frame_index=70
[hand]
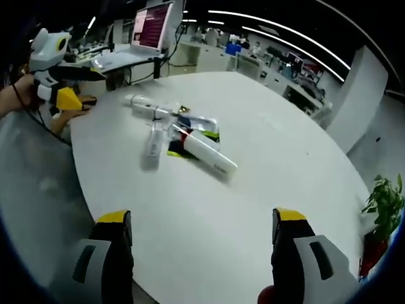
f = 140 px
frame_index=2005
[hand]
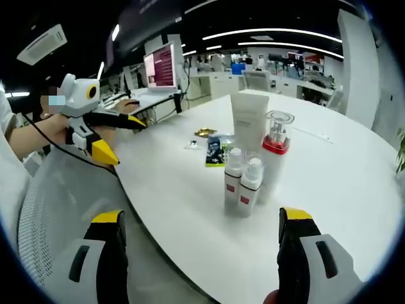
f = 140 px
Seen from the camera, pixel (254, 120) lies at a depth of 18.7 centimetres.
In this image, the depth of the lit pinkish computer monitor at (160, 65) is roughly 57.2 centimetres.
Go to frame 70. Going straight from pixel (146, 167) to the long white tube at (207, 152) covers 12.5 centimetres.
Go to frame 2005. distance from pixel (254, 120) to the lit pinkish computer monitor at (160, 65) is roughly 62.4 centimetres
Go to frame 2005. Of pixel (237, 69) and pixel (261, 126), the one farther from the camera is pixel (237, 69).
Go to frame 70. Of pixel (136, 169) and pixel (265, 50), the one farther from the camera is pixel (265, 50).
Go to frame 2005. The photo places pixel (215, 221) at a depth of 22.3 centimetres.
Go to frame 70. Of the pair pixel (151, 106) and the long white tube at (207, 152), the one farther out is pixel (151, 106).
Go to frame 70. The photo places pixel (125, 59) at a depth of 36.0 centimetres.
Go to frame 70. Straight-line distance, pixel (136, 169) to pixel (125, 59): 42.5 centimetres.
